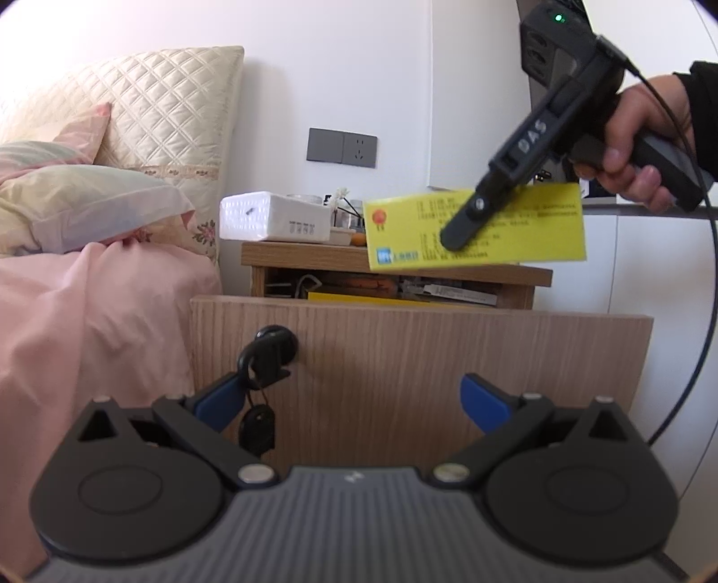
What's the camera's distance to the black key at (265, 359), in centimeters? The z-distance from the camera to the black key at (265, 359) is 14.7 centimeters.
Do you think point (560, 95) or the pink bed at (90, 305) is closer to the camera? Looking at point (560, 95) and the pink bed at (90, 305), the camera sits closer to point (560, 95).
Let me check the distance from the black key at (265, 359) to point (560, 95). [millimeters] The distance from the black key at (265, 359) to point (560, 95) is 211 millimeters.
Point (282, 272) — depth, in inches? From the lens, point (282, 272) is about 16.9 inches away.
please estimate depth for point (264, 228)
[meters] The z-distance from the camera to point (264, 228) is 0.365 meters.
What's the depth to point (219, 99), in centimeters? In this image, the depth of point (219, 99) is roughly 57.6 centimeters.
